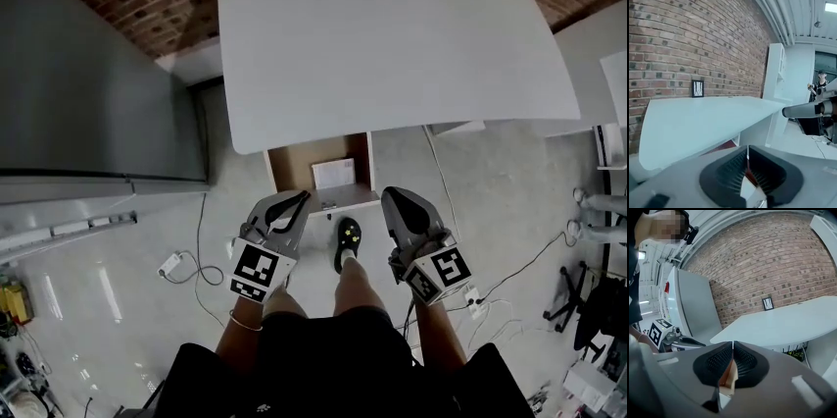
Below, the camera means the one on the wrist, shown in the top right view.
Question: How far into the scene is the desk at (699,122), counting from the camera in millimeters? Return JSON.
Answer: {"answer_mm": 293}

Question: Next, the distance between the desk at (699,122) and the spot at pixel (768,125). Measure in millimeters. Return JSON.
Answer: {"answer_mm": 705}

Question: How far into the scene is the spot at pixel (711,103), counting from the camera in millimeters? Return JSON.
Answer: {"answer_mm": 607}

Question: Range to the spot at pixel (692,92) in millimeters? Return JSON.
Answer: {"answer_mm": 700}

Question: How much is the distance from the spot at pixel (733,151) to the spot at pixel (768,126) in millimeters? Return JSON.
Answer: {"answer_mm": 804}

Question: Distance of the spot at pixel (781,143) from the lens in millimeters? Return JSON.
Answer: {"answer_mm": 1292}

